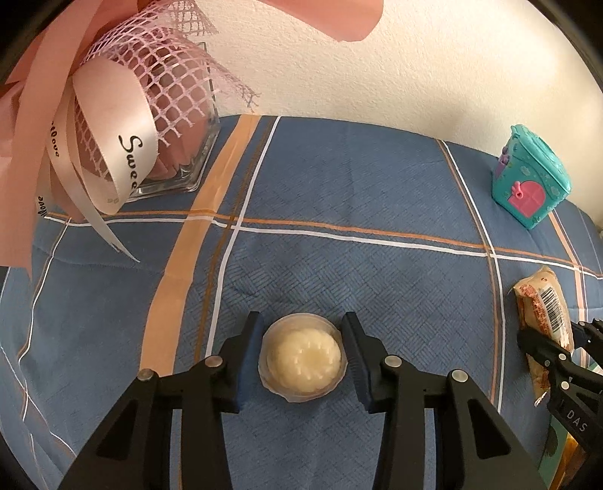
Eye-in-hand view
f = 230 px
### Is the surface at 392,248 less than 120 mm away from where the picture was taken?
No

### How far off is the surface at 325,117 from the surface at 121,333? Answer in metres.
Around 0.28 m

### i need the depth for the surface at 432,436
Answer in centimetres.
Around 9 cm

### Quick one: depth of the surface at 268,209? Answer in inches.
Around 6 in

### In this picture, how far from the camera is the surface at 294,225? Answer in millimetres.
Around 153 mm

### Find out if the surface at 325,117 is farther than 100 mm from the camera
Yes

